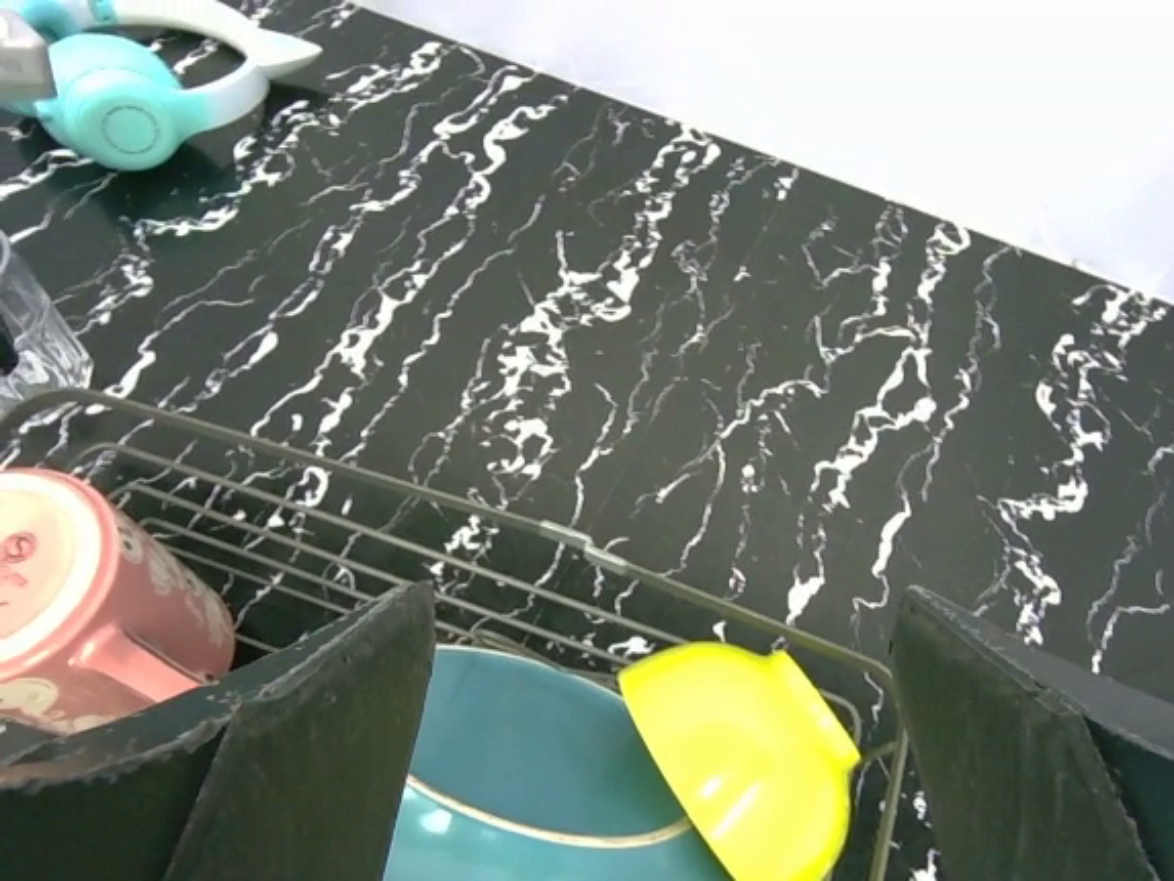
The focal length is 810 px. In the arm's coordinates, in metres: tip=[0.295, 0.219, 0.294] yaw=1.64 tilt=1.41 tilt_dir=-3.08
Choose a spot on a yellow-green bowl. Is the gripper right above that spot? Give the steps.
Yellow-green bowl: at (748, 746)
Where the gripper would land: (636, 781)
Offset right in the picture: about 0.040 m
Offset up in the picture: about 0.011 m
Picture right, in the arm's axes = (cos(yaw), sin(yaw)) = (cos(1.64), sin(1.64)) = (-0.069, 0.998)
Picture up, in the arm's axes = (-sin(yaw), cos(yaw)) = (-0.998, -0.069)
Move = offset right * picture right + offset up * picture up = 0.040 * (-0.069, 0.998) + 0.011 * (-0.998, -0.069) = (-0.014, 0.039) m
Goal = tip + move = (0.295, 0.219) + (-0.014, 0.039) = (0.281, 0.258) m
Length of the move = sqrt((-0.014)^2 + 0.039^2) = 0.041 m
Lined up (within 0.02 m)? 0.041 >= 0.02, so no
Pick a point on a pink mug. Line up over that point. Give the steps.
Pink mug: at (111, 630)
Where the gripper would land: (636, 781)
Offset right in the picture: about -0.194 m
Offset up in the picture: about 0.051 m
Picture right, in the arm's axes = (cos(yaw), sin(yaw)) = (cos(1.64), sin(1.64)) = (-0.069, 0.998)
Picture up, in the arm's axes = (-sin(yaw), cos(yaw)) = (-0.998, -0.069)
Move = offset right * picture right + offset up * picture up = -0.194 * (-0.069, 0.998) + 0.051 * (-0.998, -0.069) = (-0.038, -0.197) m
Goal = tip + move = (0.295, 0.219) + (-0.038, -0.197) = (0.257, 0.022) m
Length of the move = sqrt((-0.038)^2 + (-0.197)^2) = 0.201 m
Lined up to begin with (within 0.02 m)? 0.201 >= 0.02, so no
